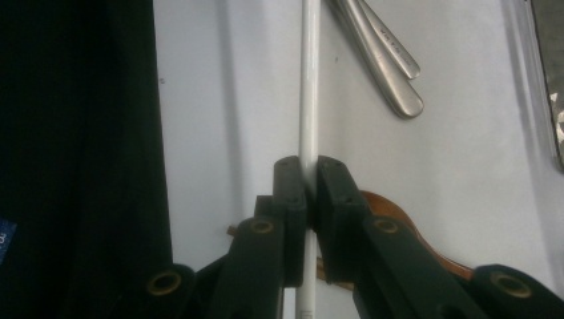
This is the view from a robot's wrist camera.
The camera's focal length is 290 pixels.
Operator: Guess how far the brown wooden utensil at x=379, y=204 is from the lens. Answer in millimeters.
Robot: 159
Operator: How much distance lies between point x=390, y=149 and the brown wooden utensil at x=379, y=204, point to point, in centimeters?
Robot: 3.9
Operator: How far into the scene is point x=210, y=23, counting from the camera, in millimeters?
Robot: 163
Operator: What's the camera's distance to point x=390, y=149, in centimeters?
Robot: 17.9
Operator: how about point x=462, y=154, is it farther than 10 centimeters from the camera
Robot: Yes.
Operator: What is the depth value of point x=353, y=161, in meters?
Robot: 0.174
